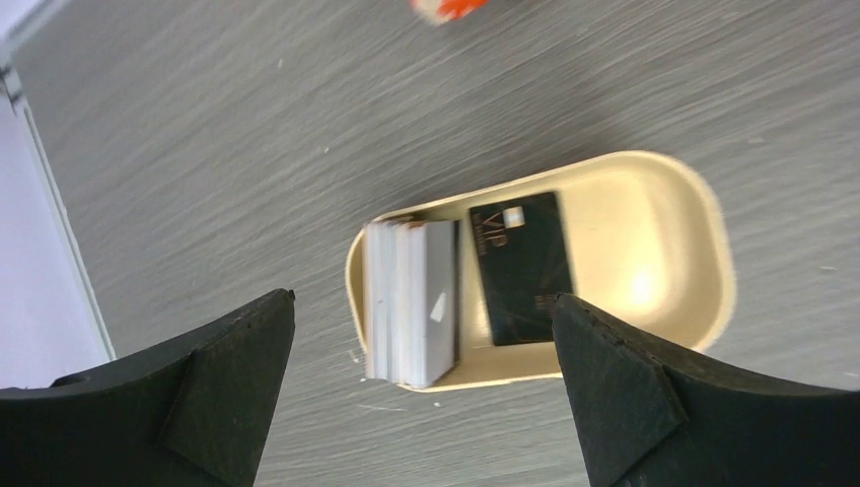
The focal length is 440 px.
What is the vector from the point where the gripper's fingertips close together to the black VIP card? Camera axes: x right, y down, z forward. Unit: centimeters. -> (5.4, -2.6, 10.9)
